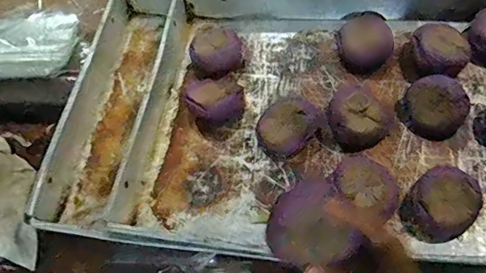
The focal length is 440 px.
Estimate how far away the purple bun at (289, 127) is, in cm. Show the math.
Endpoints: (309, 101), (265, 151)
Real size ~ 9.3 cm
Apparent size = sqrt((309 - 265)**2 + (151 - 101)**2) = 67 px
Distance = focal length * real size / apparent size = 440 * 9.3 / 67 = 61.1 cm
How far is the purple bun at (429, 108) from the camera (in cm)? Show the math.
Endpoints: (458, 80), (413, 133)
Real size ~ 9.5 cm
Apparent size = sqrt((458 - 413)**2 + (133 - 80)**2) = 70 px
Distance = focal length * real size / apparent size = 440 * 9.5 / 70 = 59.7 cm
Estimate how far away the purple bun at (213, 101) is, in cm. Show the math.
Endpoints: (183, 101), (245, 101)
Real size ~ 9.0 cm
Apparent size = 245 - 183 = 62 px
Distance = focal length * real size / apparent size = 440 * 9.0 / 62 = 63.9 cm
